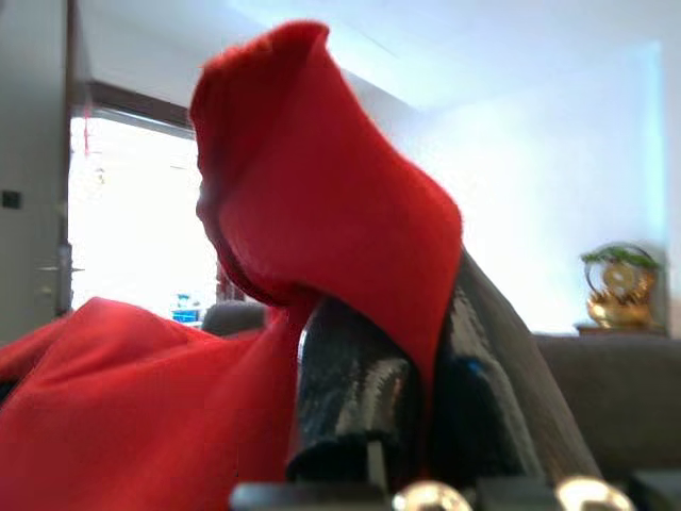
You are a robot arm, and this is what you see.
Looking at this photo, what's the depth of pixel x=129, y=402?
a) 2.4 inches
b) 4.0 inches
b)
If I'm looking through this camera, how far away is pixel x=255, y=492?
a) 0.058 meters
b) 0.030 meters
a)
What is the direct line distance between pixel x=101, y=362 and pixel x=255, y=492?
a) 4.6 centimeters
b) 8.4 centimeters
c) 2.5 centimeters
b)
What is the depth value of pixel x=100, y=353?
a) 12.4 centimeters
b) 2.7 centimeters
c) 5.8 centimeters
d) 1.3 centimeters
a)
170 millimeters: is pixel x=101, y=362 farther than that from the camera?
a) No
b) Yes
a)
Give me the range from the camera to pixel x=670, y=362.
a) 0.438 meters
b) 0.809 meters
b)
